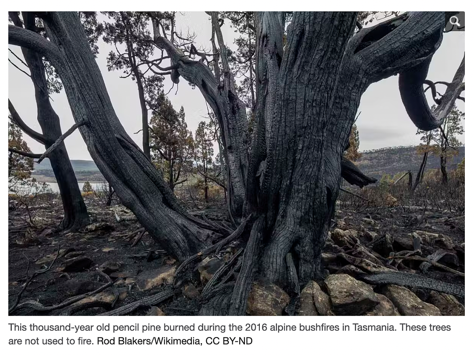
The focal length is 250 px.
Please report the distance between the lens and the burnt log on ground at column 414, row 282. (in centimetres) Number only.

164.7

